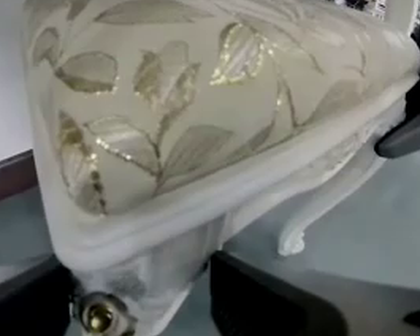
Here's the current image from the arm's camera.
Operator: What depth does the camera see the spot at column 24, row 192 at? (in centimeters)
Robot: 48.0
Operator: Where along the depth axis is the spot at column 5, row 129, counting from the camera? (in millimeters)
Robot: 381
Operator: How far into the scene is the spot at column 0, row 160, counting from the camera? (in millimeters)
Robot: 408
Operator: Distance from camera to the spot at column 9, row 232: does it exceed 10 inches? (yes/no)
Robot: yes
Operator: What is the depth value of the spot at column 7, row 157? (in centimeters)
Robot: 41.7
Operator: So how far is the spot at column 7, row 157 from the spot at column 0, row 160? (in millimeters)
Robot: 17
